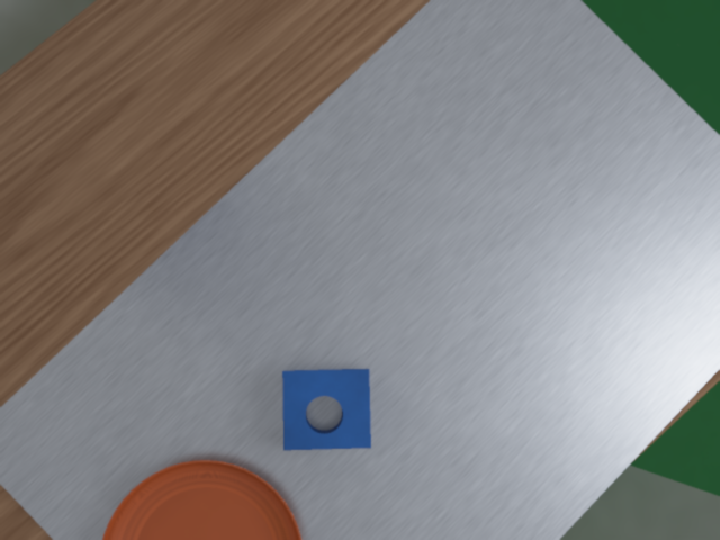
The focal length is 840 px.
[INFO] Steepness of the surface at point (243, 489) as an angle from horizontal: 19 degrees
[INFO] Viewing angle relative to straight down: 7 degrees
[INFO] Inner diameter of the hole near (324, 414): 3.1 centimeters
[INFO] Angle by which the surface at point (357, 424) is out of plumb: 90 degrees
